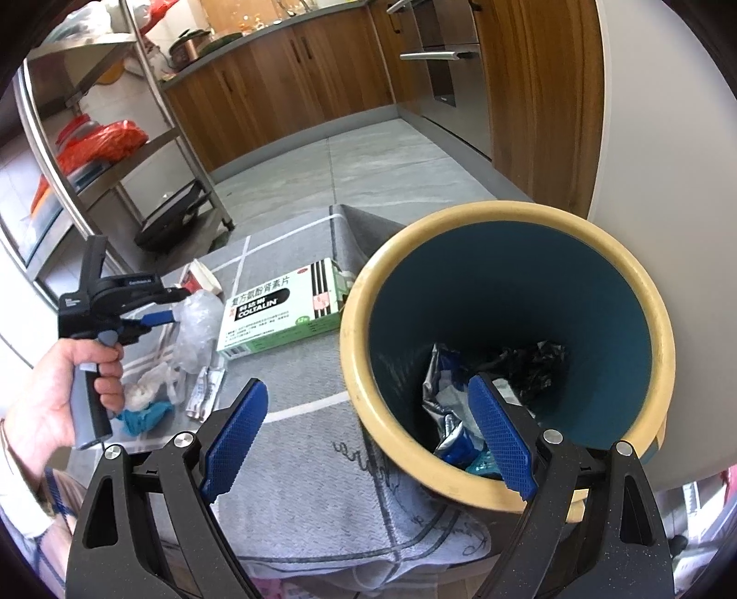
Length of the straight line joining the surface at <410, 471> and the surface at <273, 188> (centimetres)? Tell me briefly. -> Best guess: 122.4cm.
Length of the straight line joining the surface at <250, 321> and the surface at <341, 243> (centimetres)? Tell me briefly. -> Best guess: 13.4cm.
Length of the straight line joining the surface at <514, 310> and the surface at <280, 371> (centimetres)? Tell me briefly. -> Best guess: 25.9cm.
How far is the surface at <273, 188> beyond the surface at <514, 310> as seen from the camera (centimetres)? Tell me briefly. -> 80.6cm behind.
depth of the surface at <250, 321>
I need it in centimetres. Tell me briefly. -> About 24.4cm from the camera.
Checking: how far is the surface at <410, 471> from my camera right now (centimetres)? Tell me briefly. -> Approximately 12.3cm.
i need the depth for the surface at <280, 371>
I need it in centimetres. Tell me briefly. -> 22.4cm from the camera.
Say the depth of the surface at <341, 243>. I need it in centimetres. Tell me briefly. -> 31.2cm, roughly.
